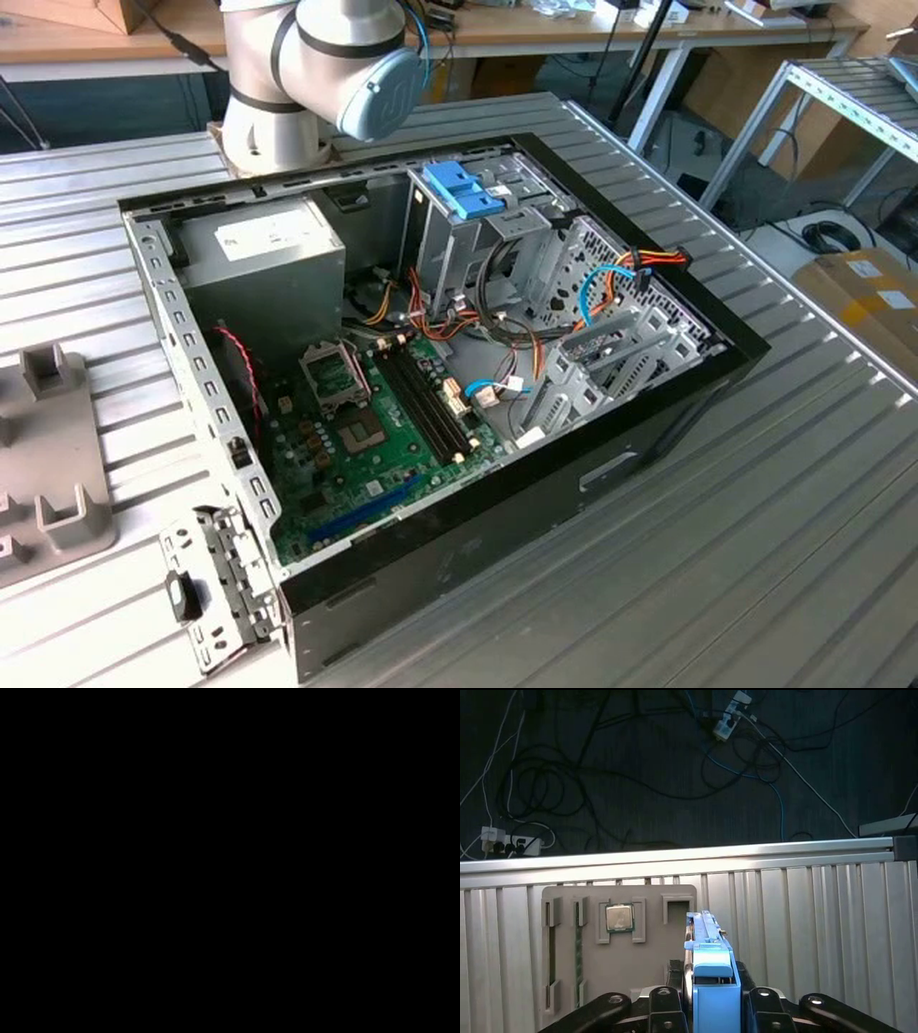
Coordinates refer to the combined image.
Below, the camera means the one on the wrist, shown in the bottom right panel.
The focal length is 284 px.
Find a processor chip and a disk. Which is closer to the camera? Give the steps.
Processor chip: pixel (618, 917), depth ~ 37.4 cm
Disk: pixel (707, 936), depth ~ 16.0 cm
Depths: 16.0 < 37.4
Closer to the camera: disk
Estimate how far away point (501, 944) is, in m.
0.375
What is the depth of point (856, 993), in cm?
42.0
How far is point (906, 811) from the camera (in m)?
1.333
